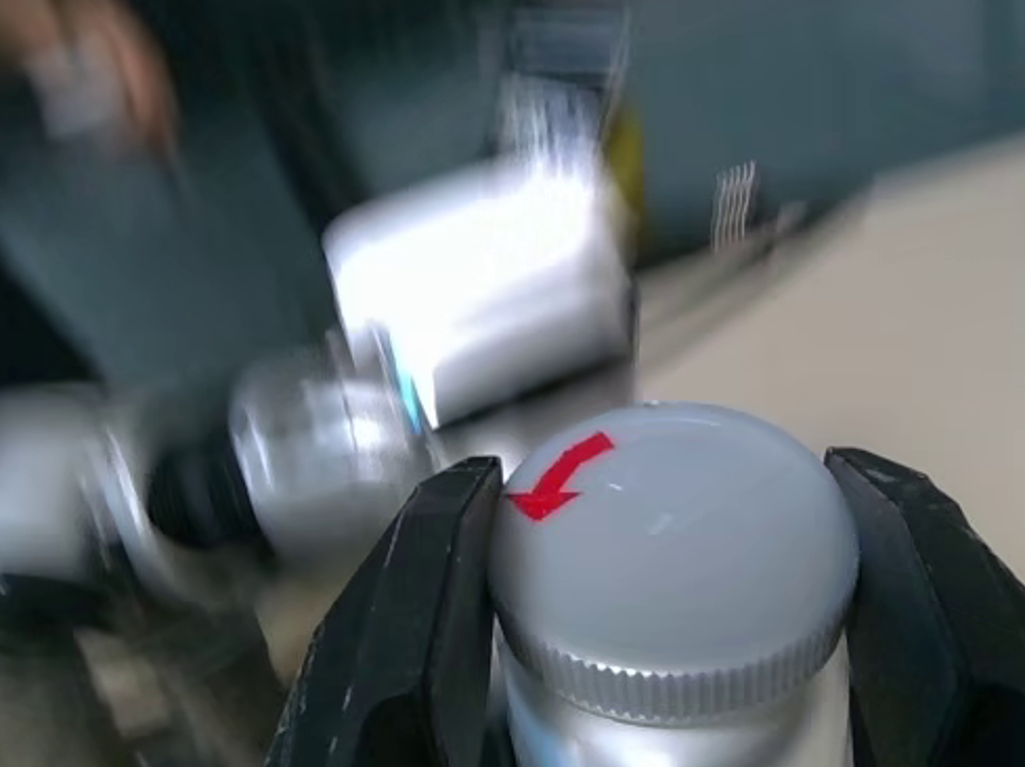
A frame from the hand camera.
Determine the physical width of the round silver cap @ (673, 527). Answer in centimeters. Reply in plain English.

Something like 4.7 cm.

